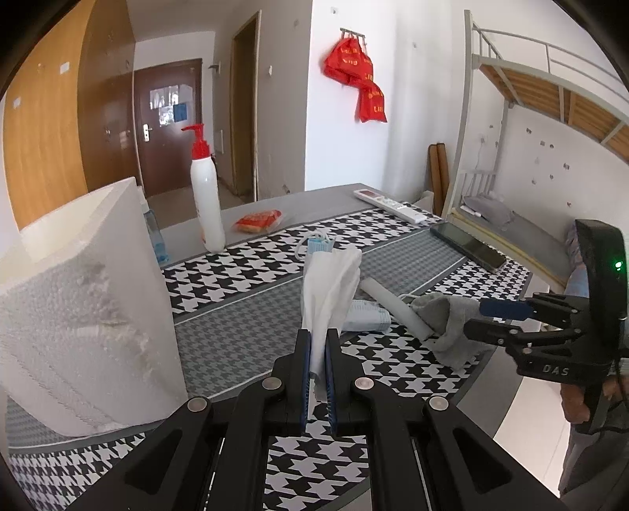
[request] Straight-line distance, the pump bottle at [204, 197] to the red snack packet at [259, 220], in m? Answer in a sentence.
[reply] It's about 0.1 m.
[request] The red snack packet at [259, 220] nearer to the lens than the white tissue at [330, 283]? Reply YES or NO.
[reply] NO.
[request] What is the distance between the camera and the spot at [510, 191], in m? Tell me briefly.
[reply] Somewhere near 1.5 m.
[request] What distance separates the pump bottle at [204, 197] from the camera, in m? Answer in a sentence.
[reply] The depth is 0.3 m.
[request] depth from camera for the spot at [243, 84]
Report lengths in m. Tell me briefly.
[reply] Roughly 1.9 m from the viewpoint.
